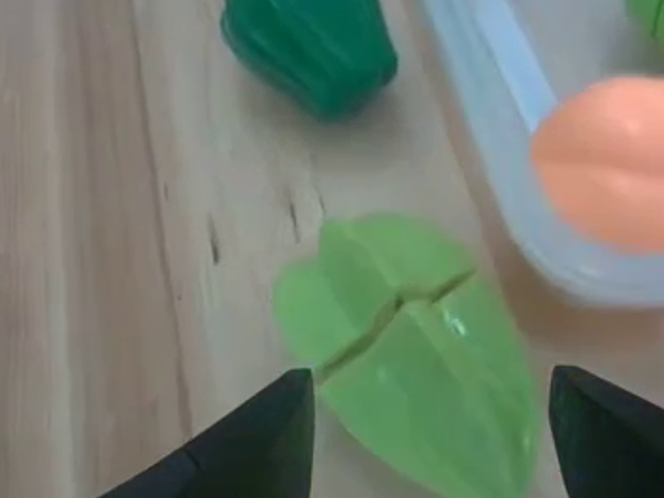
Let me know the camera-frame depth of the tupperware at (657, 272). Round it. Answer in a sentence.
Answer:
I'd estimate 10 cm.
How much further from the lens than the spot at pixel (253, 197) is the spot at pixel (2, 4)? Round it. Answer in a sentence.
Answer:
It's 6 cm farther away.
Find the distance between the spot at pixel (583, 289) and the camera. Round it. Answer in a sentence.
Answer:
It's 10 cm away.
